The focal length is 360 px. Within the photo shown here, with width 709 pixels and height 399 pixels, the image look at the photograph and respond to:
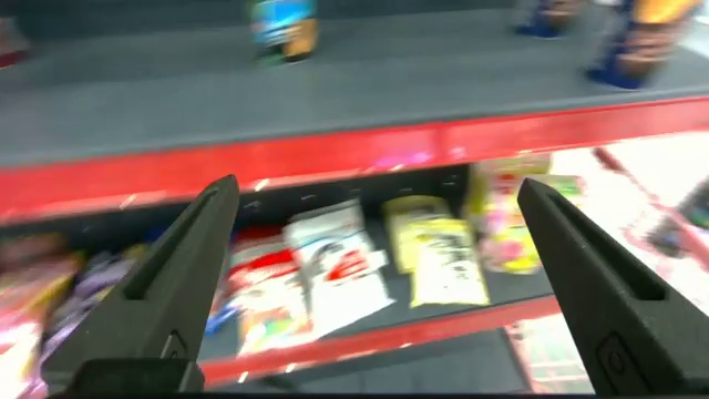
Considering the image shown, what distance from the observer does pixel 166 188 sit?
1.035 ft

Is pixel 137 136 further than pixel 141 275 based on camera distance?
Yes

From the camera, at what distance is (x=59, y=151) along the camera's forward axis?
1.009 feet

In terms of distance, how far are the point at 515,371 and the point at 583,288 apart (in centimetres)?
103.0

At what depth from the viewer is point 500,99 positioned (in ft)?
1.182

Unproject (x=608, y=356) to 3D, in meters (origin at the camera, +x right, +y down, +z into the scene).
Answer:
(0.059, 0.035, 0.084)

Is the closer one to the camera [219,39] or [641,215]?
[219,39]

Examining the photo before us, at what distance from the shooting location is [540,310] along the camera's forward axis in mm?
690

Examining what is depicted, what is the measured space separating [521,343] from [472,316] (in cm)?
47.0

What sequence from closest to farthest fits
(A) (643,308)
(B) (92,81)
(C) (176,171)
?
1. (A) (643,308)
2. (C) (176,171)
3. (B) (92,81)

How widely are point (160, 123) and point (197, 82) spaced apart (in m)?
0.087

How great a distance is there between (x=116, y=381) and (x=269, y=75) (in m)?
0.393

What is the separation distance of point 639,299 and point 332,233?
634 mm

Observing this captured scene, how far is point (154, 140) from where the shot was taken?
0.317 metres

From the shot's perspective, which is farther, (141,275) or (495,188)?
(495,188)

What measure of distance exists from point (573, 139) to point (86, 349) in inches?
16.14

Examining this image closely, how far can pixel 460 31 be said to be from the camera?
508 mm

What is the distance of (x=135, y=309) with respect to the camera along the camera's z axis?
7.6 centimetres

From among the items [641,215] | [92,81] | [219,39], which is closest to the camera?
[92,81]

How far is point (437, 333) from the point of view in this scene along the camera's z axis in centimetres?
66.3

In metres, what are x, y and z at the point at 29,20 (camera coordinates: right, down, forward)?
(-0.434, -0.246, 0.485)

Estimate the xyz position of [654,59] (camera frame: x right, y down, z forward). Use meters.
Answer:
(0.290, -0.142, 0.353)

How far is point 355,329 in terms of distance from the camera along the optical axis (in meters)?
0.628
